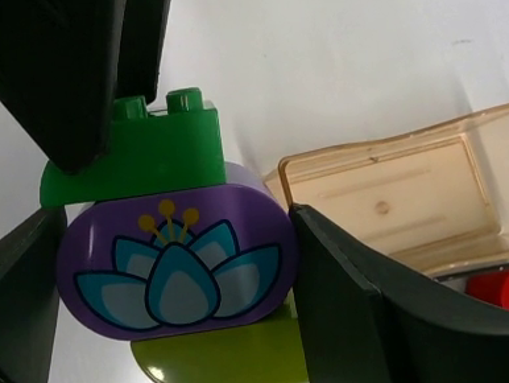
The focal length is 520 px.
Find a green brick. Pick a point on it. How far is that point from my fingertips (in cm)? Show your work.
Where the fingertips would meet: pixel (177, 216), depth ≈ 14.9 cm
Green brick: pixel (168, 151), depth ≈ 12.5 cm
Ahead = object depth - fingertip depth = 12.5 - 14.9 = -2.4 cm
Right of the fingertips ≈ -0.2 cm
Down from the fingertips ≈ -1.9 cm
Distance = √(ahead² + right² + down²) = √((-2.4)² + (-0.2)² + (-1.9)²) = 3.1 cm
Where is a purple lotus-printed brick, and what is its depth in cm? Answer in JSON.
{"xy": [191, 260], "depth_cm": 12.9}
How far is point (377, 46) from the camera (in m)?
0.354
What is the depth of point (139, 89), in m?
0.150
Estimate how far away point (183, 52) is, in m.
0.338
